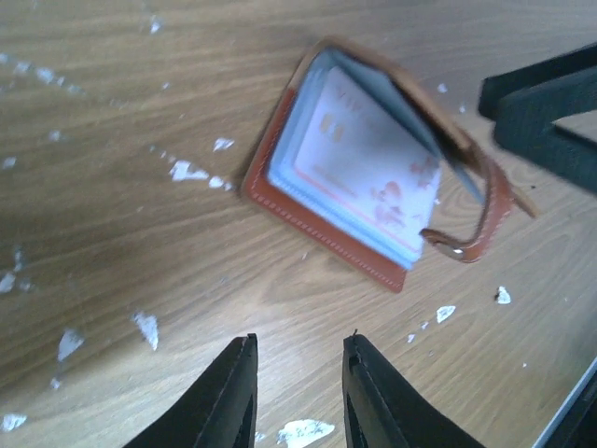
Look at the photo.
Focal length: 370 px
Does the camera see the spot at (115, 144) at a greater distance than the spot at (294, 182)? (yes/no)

No

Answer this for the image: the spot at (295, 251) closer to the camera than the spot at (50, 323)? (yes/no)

No

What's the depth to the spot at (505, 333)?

25.8 cm

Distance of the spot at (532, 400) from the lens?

27.6 cm

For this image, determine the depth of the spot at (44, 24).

11.6 cm

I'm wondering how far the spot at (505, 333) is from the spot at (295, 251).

18.7 cm

